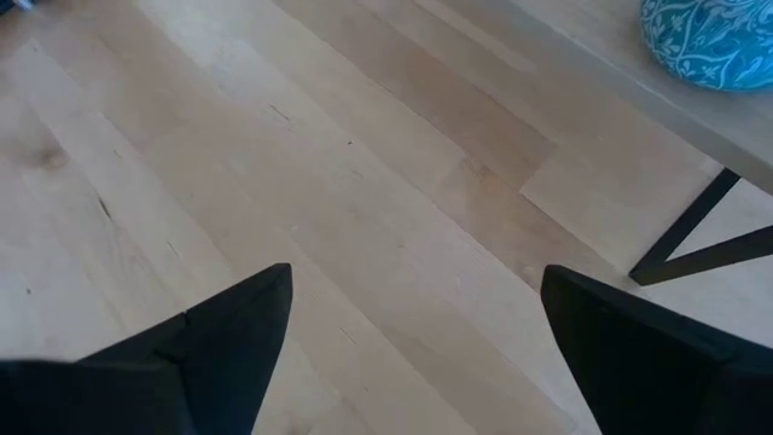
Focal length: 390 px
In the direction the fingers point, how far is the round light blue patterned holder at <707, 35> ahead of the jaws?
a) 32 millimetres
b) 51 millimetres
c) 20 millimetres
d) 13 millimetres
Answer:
a)
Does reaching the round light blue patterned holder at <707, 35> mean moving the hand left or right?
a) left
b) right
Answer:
b)
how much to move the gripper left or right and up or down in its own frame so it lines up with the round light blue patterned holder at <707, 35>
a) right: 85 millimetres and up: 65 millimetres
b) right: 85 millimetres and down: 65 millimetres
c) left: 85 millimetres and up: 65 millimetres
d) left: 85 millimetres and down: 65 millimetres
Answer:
a)
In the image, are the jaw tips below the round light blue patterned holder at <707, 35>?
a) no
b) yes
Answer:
b)
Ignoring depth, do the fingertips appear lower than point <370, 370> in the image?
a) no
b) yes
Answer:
a)
